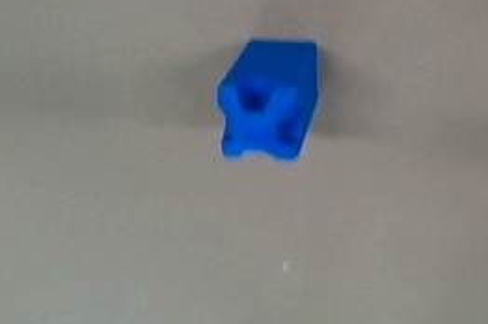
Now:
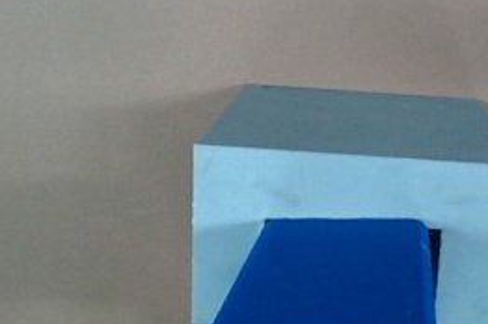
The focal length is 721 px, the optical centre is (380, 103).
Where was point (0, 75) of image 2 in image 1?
out of view
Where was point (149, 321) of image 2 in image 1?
out of view
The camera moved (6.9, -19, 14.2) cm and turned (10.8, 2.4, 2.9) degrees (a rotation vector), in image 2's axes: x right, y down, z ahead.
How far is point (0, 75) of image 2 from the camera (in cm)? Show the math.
Same point in image 1: out of view, so can't triangulate
Depth by eye ≈ 26.7 cm
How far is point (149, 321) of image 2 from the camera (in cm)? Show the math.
Same point in image 1: out of view, so can't triangulate
Depth by eye ≈ 29.1 cm
